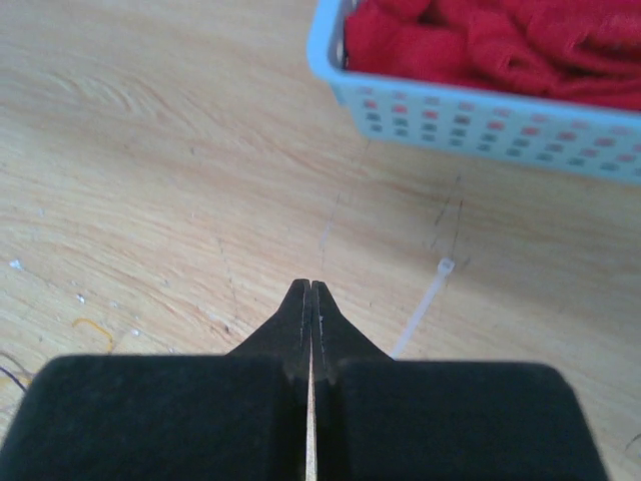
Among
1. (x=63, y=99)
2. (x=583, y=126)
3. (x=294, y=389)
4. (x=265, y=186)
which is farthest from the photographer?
(x=63, y=99)

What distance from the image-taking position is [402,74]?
0.189 metres

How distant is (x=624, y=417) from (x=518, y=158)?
14.3 centimetres

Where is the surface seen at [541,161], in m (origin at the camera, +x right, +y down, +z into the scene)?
(0.117, -0.043, 0.209)

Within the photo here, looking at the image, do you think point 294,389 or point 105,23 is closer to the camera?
point 294,389

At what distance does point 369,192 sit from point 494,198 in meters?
0.073

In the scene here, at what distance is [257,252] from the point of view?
0.833 ft

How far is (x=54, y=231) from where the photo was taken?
11.50 inches

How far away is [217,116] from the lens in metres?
0.275

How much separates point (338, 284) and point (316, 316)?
13.5 cm

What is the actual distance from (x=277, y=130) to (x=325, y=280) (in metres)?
0.105

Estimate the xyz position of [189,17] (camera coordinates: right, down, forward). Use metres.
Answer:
(-0.100, -0.169, 0.293)

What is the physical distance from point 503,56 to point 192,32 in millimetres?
227

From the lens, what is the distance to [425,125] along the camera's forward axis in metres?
0.201

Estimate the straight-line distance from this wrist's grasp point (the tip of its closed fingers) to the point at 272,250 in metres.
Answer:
0.107

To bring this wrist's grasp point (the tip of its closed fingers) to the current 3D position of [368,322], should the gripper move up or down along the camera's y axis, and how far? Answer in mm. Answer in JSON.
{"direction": "down", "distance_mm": 29}

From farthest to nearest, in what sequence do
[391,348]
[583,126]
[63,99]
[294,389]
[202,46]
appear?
[63,99], [202,46], [391,348], [583,126], [294,389]

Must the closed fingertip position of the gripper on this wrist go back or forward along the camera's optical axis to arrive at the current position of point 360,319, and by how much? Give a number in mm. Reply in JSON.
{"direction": "forward", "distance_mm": 85}

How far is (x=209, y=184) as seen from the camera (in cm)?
26.8

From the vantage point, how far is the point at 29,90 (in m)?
0.318

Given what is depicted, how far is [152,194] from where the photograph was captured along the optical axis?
0.911 ft

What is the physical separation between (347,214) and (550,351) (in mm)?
136

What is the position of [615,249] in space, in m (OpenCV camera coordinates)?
(0.157, 0.003, 0.209)

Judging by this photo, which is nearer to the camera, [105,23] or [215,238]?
[215,238]

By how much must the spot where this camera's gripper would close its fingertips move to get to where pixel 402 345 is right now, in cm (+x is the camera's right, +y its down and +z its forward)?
(5.1, 4.1, 7.7)

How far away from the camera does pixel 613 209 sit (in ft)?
0.694

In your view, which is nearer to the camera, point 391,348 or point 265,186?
point 391,348
